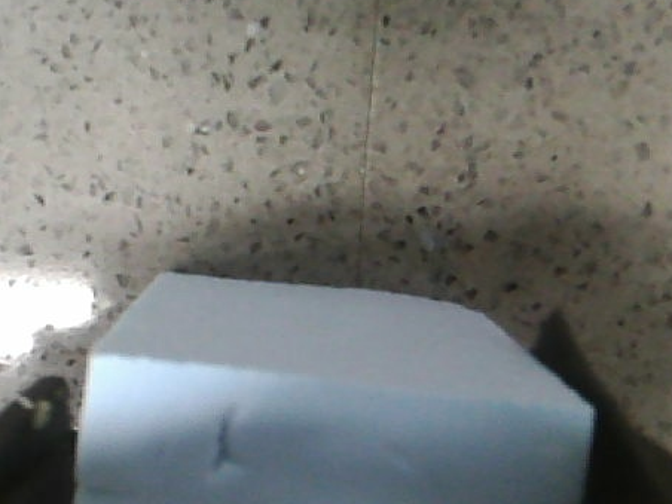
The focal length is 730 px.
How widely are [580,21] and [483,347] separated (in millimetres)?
71

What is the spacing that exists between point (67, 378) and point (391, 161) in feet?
0.249

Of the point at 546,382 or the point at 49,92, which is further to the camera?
the point at 49,92

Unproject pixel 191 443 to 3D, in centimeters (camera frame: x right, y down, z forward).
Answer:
(-1.6, 2.1, 8.2)

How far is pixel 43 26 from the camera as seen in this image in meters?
0.132

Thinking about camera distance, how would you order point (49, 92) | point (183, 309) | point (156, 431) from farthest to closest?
point (49, 92) → point (183, 309) → point (156, 431)

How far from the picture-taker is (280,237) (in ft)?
0.465

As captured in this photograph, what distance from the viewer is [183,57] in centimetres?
13.6

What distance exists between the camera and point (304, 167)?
0.141 m

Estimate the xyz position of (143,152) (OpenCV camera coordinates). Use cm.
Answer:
(-3.7, -1.9, 13.7)

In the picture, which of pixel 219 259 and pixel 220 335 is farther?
pixel 219 259

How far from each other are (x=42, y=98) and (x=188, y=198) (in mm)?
33

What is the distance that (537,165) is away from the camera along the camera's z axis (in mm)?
145

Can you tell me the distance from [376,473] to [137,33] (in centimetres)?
9.3

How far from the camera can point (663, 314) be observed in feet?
0.497

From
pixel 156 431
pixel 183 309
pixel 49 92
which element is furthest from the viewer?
pixel 49 92

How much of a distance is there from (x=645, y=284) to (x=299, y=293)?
7.0 cm

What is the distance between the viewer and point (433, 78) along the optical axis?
14.1cm

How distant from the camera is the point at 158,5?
0.440 ft

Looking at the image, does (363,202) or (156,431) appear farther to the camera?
(363,202)

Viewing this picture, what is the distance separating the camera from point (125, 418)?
0.082 meters

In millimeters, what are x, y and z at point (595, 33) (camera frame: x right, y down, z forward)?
(49, -42, 143)

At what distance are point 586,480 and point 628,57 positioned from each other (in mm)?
87
